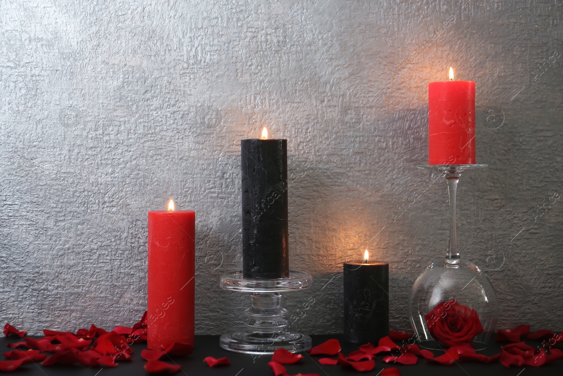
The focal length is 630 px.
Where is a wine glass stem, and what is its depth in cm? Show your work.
Pixel: (453, 231)
Edge pixels: (453, 173), (453, 258)
Apparent size = 258 - 173 = 85 px
True size ≈ 9.9 cm
Distance from the camera = focal length · true size / apparent size = 630 · 9.9 / 85 = 73.4 cm
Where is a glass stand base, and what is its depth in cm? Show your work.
Pixel: (265, 314)
Edge pixels: (259, 354), (271, 279)
Apparent size = √((271 - 259)² + (354 - 279)²) = 76 px
True size ≈ 8.6 cm
Distance from the camera = focal length · true size / apparent size = 630 · 8.6 / 76 = 71.3 cm
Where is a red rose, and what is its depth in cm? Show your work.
Pixel: (453, 324)
Edge pixels: (424, 318), (482, 328)
Apparent size = √((482 - 424)² + (328 - 318)²) = 59 px
True size ≈ 6.6 cm
Distance from the camera = focal length · true size / apparent size = 630 · 6.6 / 59 = 70.5 cm
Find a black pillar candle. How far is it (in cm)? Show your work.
Pixel: (265, 208)
Edge pixels: (264, 140), (266, 277)
Apparent size = √((266 - 264)² + (277 - 140)²) = 137 px
True size ≈ 15.4 cm
Distance from the camera = focal length · true size / apparent size = 630 · 15.4 / 137 = 70.8 cm
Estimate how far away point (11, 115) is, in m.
0.799
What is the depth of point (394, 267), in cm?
79.9
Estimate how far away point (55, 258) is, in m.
0.790
